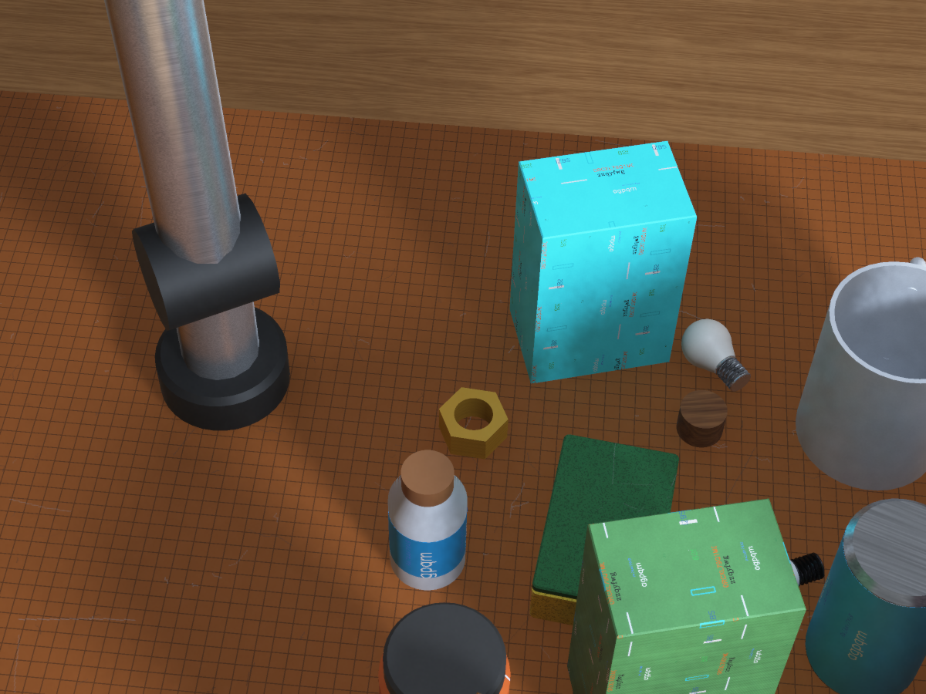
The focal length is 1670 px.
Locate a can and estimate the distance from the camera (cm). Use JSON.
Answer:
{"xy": [873, 603], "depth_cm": 87.5}

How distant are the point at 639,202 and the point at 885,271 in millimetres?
158

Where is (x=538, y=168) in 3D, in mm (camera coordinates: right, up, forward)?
(46, 108, 1011)

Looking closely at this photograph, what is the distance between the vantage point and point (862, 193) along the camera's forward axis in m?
1.201

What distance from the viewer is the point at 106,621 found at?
38.72 inches

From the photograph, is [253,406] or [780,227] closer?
[253,406]

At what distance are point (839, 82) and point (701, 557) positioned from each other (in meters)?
1.623

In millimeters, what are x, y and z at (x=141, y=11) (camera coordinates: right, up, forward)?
(-160, 168, 831)

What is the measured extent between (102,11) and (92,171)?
1.269m

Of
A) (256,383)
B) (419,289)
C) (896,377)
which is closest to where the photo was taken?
(896,377)

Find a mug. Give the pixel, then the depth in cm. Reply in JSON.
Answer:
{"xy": [862, 401], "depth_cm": 98.4}

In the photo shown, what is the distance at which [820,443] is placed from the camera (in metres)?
1.040

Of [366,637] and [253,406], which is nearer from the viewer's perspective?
[366,637]

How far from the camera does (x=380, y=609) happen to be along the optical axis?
0.991 meters

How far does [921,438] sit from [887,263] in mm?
108

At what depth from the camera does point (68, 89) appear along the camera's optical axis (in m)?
2.298

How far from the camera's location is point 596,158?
3.336 feet

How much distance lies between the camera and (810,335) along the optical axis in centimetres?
112.2

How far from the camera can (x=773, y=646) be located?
2.767 feet
